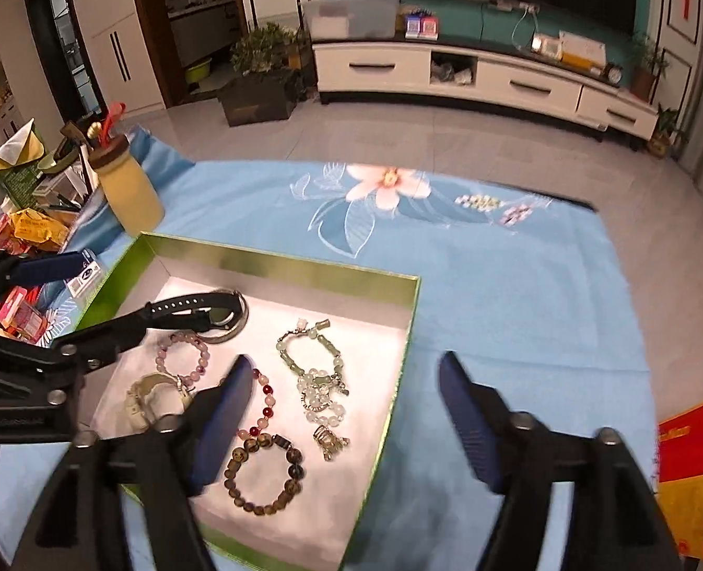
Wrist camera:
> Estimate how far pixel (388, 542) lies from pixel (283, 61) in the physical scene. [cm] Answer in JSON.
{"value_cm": 203.7}
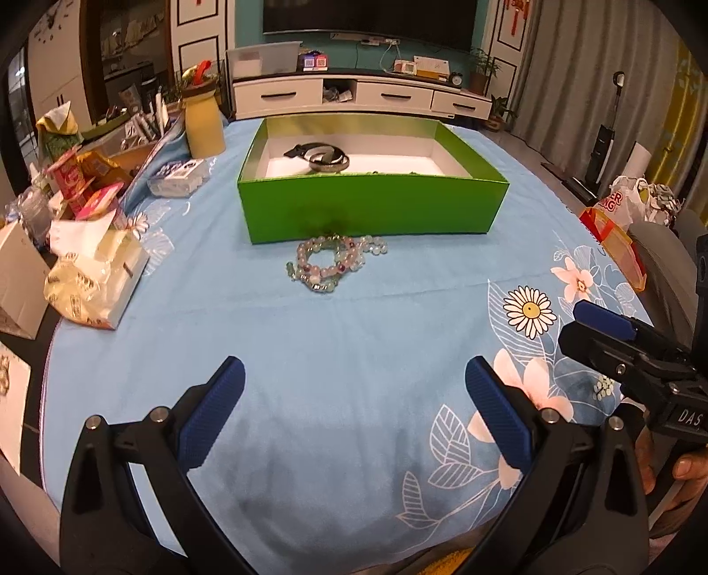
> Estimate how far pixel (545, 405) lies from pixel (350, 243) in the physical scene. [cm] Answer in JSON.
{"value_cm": 23.0}
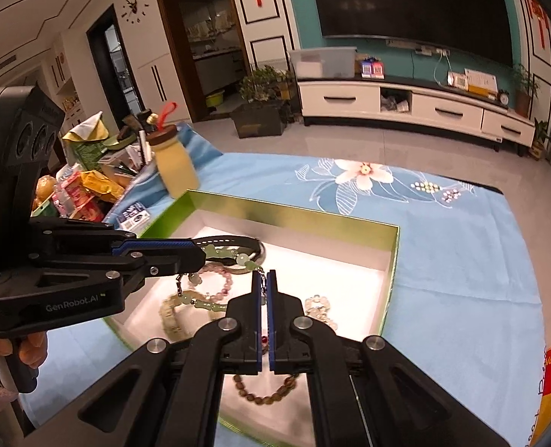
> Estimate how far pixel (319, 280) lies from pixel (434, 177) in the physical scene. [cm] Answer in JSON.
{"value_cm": 29.8}
